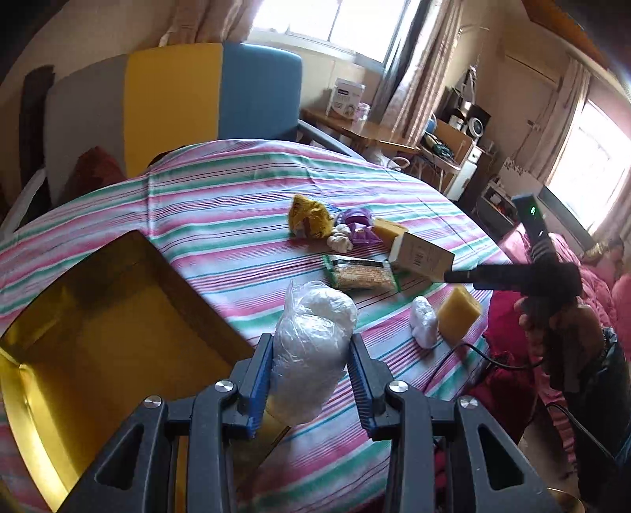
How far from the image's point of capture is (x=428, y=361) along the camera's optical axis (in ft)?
0.907

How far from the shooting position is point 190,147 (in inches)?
18.17

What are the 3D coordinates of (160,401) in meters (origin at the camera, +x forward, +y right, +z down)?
(0.061, -0.050, 0.042)

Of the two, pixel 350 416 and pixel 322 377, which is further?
pixel 350 416

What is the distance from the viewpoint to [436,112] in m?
1.700

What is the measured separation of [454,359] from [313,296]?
286mm

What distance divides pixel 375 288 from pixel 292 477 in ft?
0.885

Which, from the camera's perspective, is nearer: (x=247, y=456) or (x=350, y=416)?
(x=247, y=456)

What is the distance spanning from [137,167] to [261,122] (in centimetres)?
53.4

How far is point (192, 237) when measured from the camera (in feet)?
1.053

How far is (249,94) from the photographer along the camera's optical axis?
74.7 cm

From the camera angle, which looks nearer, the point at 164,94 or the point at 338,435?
the point at 338,435

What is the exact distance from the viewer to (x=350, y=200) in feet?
1.698

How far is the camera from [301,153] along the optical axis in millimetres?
537

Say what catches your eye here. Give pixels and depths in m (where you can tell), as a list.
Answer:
- open gold tray [79, 336]
- striped cloth [221, 205]: 0.392 m

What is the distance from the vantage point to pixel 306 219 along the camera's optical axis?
0.361 m

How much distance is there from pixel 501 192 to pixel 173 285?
9.691 ft

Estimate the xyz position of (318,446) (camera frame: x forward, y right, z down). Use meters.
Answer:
(0.183, 0.007, 0.157)
